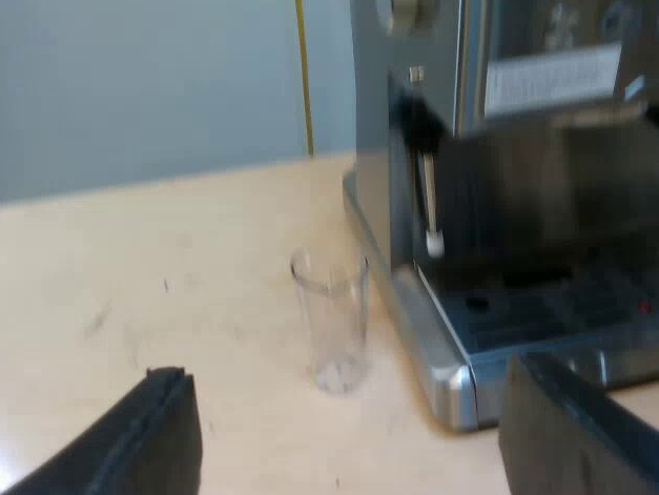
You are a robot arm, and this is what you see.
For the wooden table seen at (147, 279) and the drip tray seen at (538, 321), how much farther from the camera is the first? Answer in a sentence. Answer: With the drip tray seen at (538, 321) set to zero depth, the wooden table seen at (147, 279) sits at 0.164 meters.
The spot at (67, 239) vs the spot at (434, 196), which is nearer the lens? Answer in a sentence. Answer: Looking at the spot at (67, 239) and the spot at (434, 196), what sits nearer the lens is the spot at (434, 196).
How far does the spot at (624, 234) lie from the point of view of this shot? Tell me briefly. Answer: The spot at (624, 234) sits 0.518 meters from the camera.
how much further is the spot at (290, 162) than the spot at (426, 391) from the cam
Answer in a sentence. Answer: From the camera, the spot at (290, 162) is more distant than the spot at (426, 391) by 0.336 meters.
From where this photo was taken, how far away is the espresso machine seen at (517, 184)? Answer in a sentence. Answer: The espresso machine seen at (517, 184) is at a depth of 0.487 meters.
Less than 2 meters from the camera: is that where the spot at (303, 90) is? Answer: yes
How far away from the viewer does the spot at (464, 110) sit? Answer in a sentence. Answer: Along the camera's viewing axis, the spot at (464, 110) is 0.319 meters out.
